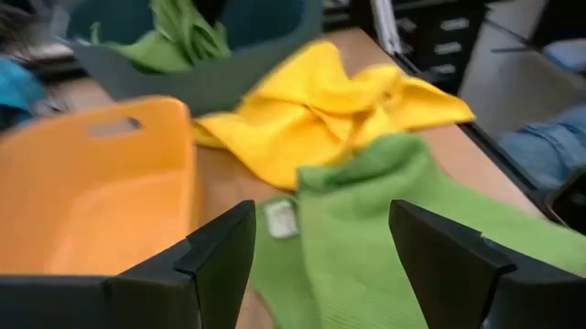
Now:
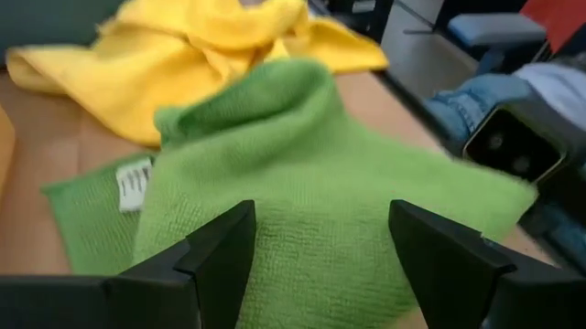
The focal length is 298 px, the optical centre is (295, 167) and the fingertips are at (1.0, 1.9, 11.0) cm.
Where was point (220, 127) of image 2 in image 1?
[345, 183]
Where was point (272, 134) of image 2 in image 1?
[385, 193]
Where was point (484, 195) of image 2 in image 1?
[559, 247]
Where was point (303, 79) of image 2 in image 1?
[407, 148]
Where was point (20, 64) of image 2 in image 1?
[198, 128]
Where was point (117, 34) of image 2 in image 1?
[258, 104]
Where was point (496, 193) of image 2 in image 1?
[571, 246]
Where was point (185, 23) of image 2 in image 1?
[306, 95]
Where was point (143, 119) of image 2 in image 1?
[280, 169]
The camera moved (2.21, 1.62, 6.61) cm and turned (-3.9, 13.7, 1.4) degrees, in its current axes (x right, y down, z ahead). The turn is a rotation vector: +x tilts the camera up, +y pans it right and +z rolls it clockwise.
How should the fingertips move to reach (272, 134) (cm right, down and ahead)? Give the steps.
Same point in image 1: (385, 193)
Lens distortion: small
With the camera's turn undone = (385, 193) rotated by (3.9, -13.7, -1.4) degrees = (311, 171)
Parallax in x = 311 - 272 = 39 px
Pixels from centre = 311 - 295 = 16 px
Depth = (focal length · move right - pixels from centre · move ahead) / parallax = (298 · 2.21 - 16 · 6.61) / 39 = (658.58 - 105.76) / 39 = 552.82 / 39 = 14.2 cm
Right of the camera = (x - centre x) · depth / focal length = (272 - 295) · 14.2 / 298 = -1.1 cm
Down from the camera = (y - centre y) · depth / focal length = (134 - 167) · 14.2 / 298 = -1.6 cm
Offset = (right, down, depth) - fingertips = (-1.1, -1.6, 14.2) - (1.0, 1.9, 11.0) = (-2.1, -3.5, 3.2) cm
Between the fingers? no
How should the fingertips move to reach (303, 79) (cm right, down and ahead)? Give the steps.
Same point in image 1: (407, 148)
Lens distortion: small
With the camera's turn undone = (407, 148) rotated by (3.9, -13.7, -1.4) degrees = (331, 127)
Parallax in y = 127 - 79 = 48 px
Pixels from centre = 127 - 167 = -40 px
Depth = (focal length · move down - pixels from centre · move ahead) / parallax = (298 · 1.62 - (-40) · 6.61) / 48 = (482.76 - (-264.4)) / 48 = 747.16 / 48 = 15.6 cm
Right of the camera = (x - centre x) · depth / focal length = (303 - 295) · 15.6 / 298 = 0.4 cm
Down from the camera = (y - centre y) · depth / focal length = (79 - 167) · 15.6 / 298 = -4.6 cm
Offset = (right, down, depth) - fingertips = (0.4, -4.6, 15.6) - (1.0, 1.9, 11.0) = (-0.6, -6.5, 4.6) cm
Between the fingers? no
